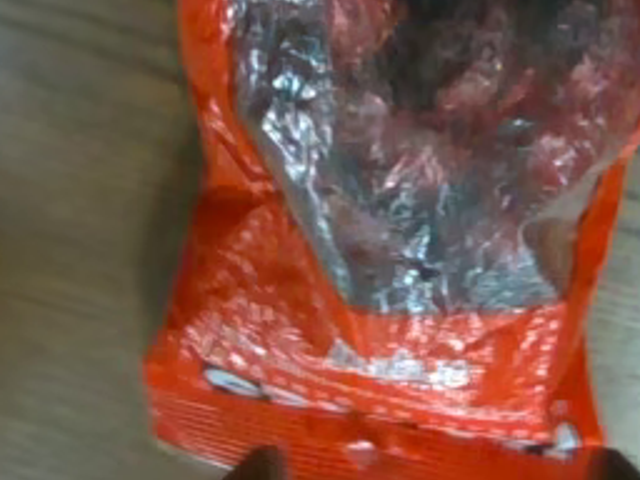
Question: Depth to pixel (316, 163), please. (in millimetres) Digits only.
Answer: 154

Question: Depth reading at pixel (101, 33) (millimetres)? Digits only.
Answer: 190

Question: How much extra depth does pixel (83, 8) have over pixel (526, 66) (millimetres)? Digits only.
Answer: 50

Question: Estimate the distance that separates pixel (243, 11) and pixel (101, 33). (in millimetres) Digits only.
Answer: 55

